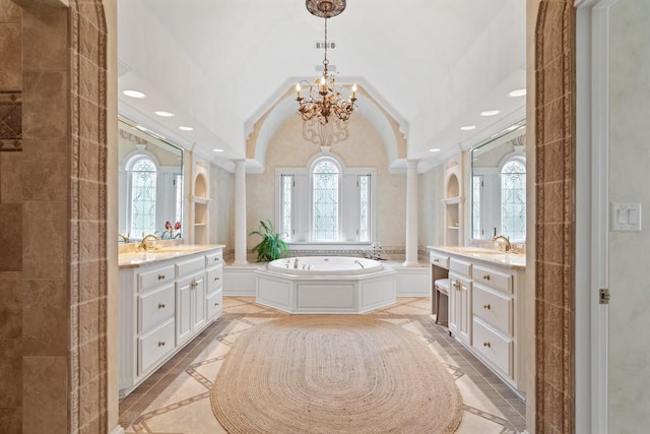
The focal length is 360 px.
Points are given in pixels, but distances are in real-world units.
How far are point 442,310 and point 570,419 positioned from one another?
2658 millimetres

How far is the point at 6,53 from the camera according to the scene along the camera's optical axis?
5.58 ft

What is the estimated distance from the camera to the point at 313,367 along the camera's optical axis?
118 inches

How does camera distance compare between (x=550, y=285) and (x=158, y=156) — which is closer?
(x=550, y=285)

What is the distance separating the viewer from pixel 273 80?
518cm

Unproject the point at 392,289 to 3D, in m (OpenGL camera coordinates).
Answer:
(0.97, -1.04, -5.18)

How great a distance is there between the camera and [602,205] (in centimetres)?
151

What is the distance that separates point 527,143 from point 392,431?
1778 mm

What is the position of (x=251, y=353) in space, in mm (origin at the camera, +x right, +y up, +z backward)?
(-678, -1253, -3307)

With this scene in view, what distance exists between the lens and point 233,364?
3053 mm

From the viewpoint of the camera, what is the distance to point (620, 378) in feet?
5.28

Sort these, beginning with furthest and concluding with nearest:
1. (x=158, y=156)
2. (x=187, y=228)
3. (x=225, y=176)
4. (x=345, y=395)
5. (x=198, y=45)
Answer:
1. (x=225, y=176)
2. (x=187, y=228)
3. (x=158, y=156)
4. (x=198, y=45)
5. (x=345, y=395)

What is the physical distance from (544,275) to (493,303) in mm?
1133

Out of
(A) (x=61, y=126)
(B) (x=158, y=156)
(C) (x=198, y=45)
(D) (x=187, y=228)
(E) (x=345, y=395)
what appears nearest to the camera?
(A) (x=61, y=126)

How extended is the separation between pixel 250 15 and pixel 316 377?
11.0 feet

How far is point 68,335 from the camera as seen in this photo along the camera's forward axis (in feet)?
5.05

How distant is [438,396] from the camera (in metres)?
2.51

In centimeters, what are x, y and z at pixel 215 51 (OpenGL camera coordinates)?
(-110, 167, -363)

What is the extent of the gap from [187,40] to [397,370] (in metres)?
3.39

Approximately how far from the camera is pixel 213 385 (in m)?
2.67

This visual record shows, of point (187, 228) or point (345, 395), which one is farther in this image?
point (187, 228)

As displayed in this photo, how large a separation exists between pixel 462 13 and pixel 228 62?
2.41 metres

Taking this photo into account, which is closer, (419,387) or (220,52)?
(419,387)
